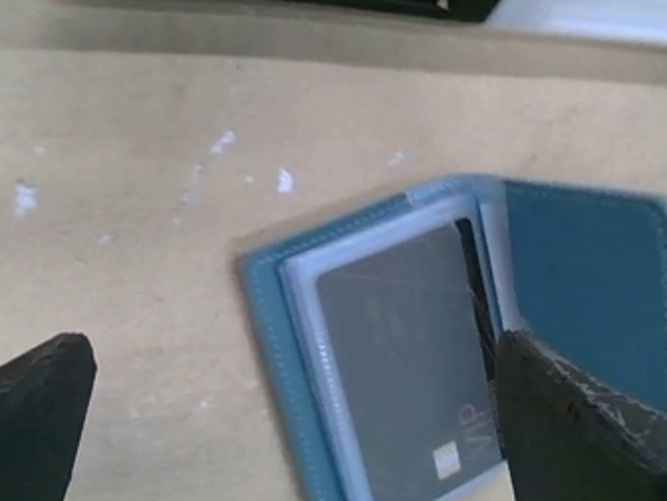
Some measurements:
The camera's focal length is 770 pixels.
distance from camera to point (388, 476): 25.8 cm
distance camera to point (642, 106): 27.9 cm
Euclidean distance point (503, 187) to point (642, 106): 7.1 cm
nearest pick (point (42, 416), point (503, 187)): point (42, 416)
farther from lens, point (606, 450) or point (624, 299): point (624, 299)
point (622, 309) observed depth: 20.5 cm
